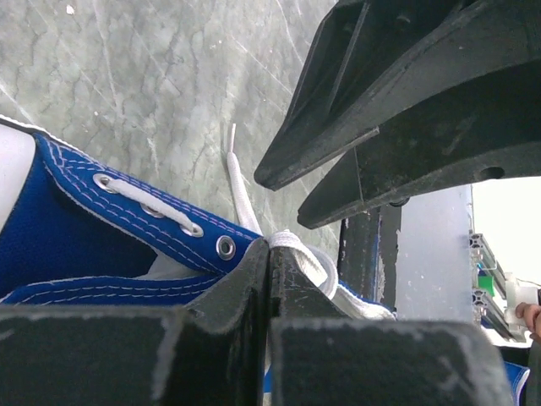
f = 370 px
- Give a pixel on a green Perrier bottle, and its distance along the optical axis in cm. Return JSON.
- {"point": null, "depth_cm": null}
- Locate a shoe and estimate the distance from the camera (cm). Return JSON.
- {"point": [101, 222], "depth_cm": 11.8}
